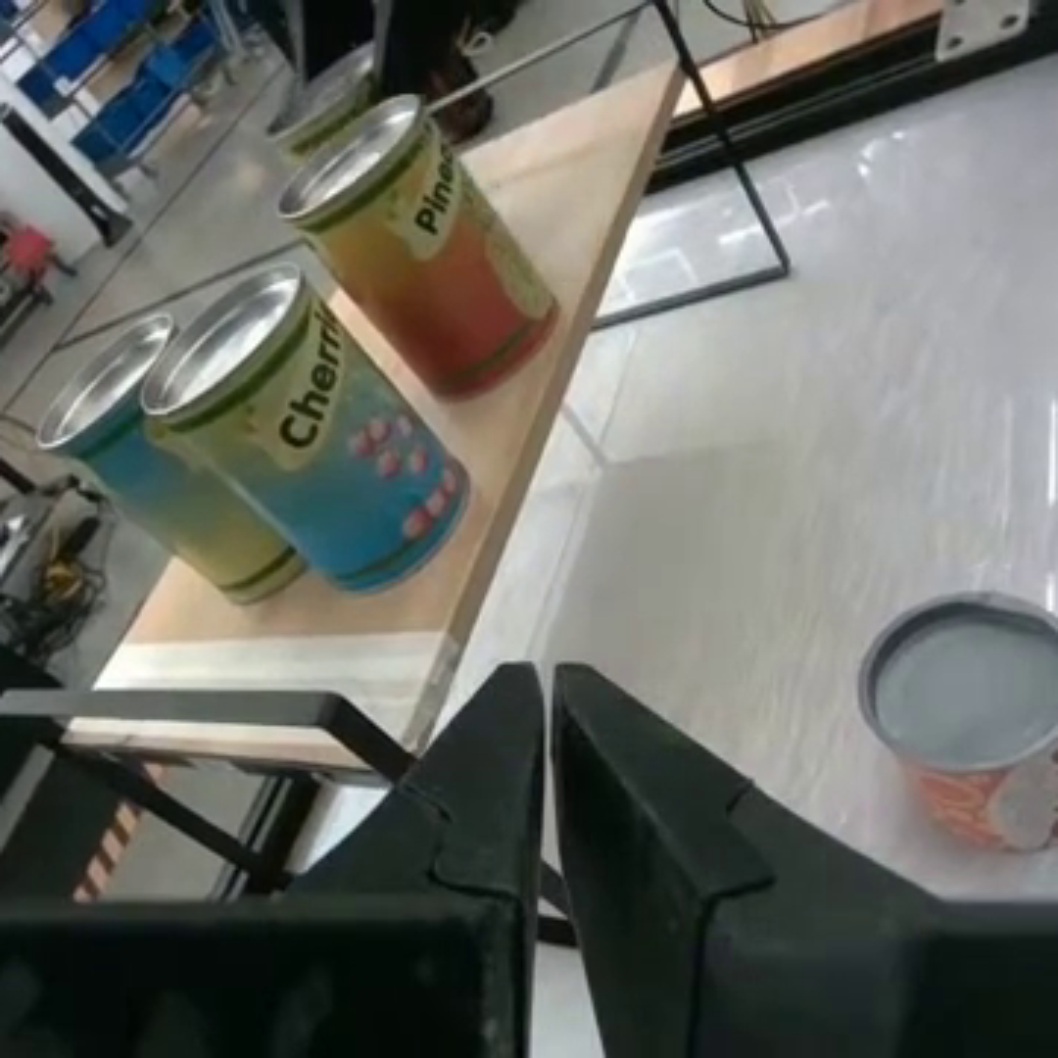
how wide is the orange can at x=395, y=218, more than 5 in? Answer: no
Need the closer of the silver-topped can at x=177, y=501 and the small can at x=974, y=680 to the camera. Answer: the small can
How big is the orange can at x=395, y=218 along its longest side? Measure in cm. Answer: 10.9 cm
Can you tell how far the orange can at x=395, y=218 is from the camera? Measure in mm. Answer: 332 mm
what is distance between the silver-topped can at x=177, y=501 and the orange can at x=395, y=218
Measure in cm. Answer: 12.8 cm
